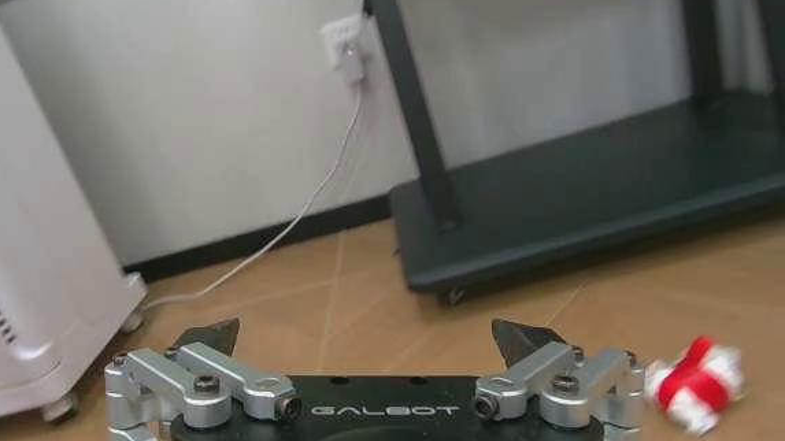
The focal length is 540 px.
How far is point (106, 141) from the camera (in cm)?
120.9
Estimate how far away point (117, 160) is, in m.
1.223
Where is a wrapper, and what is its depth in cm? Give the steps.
Position in the image: (692, 374)
Edges: (667, 415), (724, 347)
Apparent size = sqrt((724 - 667)^2 + (415 - 347)^2) = 89 px
Physical size: about 8.4 cm
Depth = focal length * physical size / apparent size = 540 * 8.4 / 89 = 51.0 cm
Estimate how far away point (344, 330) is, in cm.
84.7
